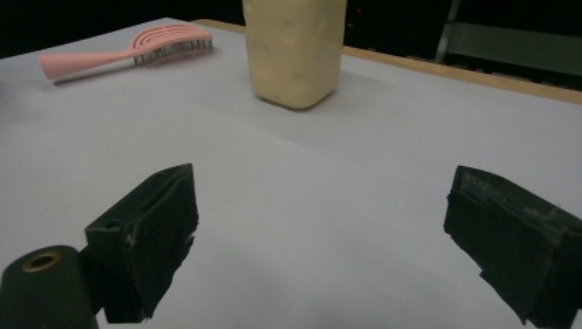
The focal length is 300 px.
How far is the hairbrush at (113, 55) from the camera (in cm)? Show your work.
Real size: about 21.1 cm
Edge pixels: (44, 73), (206, 33)
Size in pixels = sqrt((206 - 44)^2 + (73 - 33)^2) = 167 px
Depth = focal length * real size / size in pixels = 300 * 21.1 / 167 = 37.9 cm
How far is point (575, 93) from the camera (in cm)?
36.1
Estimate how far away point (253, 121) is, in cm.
30.4
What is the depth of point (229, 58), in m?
0.444
